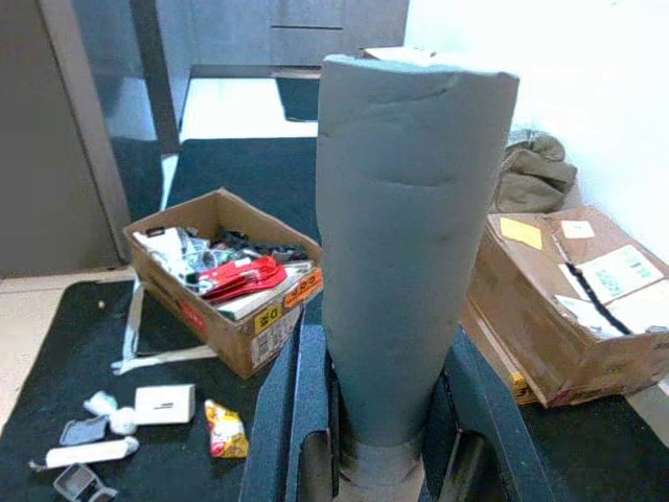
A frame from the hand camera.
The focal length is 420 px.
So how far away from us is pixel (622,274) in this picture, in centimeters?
88.0 cm

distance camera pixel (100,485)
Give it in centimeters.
74.3 cm

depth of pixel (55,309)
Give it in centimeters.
108.9 cm

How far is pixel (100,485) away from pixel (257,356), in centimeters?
35.9 cm

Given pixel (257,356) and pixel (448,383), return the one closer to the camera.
Pixel (448,383)

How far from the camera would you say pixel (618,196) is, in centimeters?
95.3 cm

